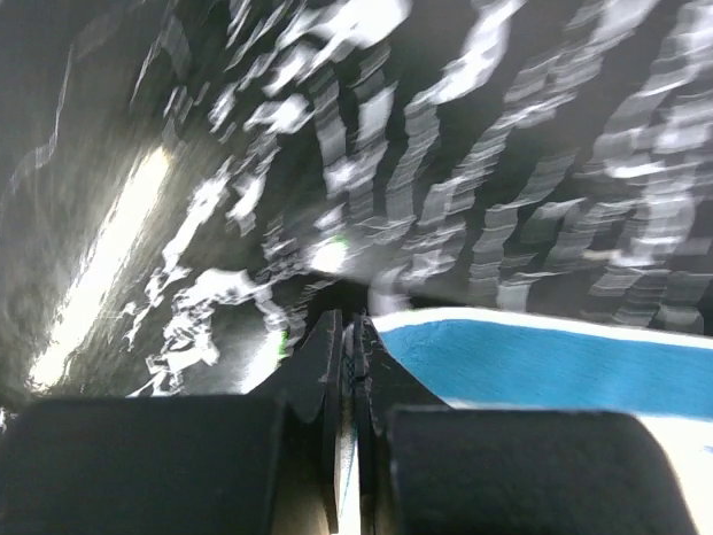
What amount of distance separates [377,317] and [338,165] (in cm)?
7.5

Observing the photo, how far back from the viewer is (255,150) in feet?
0.639

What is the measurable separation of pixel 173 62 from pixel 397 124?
0.325ft

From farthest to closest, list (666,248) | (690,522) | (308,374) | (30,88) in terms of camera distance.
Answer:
(666,248) → (30,88) → (308,374) → (690,522)

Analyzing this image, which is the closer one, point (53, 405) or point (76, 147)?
point (53, 405)

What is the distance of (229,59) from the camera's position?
0.186m

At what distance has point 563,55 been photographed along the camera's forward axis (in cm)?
22.4

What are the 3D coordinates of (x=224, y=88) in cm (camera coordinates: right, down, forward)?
(-5.6, -7.5, 18.8)

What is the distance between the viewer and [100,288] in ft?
0.616

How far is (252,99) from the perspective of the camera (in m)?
0.191

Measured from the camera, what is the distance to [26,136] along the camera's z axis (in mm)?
172

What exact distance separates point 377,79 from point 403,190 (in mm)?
51

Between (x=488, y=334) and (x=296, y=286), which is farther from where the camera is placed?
(x=488, y=334)

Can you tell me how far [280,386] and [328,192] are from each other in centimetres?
13.2

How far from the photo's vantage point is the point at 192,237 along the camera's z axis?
0.636ft

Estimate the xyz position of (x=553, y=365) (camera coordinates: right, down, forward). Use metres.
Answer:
(0.104, 0.052, 0.234)

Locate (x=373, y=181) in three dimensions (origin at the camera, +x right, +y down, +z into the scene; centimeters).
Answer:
(0.8, -4.0, 21.0)

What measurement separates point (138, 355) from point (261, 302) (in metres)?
0.058

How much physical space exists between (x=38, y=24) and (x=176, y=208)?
82 millimetres

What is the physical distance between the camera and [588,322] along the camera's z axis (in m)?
0.254

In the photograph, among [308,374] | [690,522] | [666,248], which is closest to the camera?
[690,522]

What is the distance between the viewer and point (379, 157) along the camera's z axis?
20.9 cm

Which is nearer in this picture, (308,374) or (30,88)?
(308,374)
